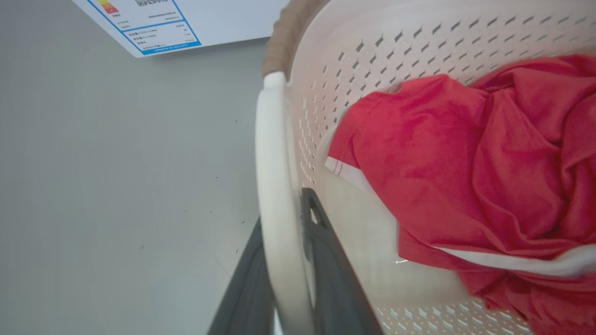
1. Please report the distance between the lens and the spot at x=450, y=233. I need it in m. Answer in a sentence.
From where the picture was taken, the spot at x=450, y=233 is about 0.180 metres away.
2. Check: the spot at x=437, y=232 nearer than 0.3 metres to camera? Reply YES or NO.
YES.
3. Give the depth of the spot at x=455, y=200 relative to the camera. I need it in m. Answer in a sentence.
The estimated depth of the spot at x=455, y=200 from the camera is 0.180 metres.
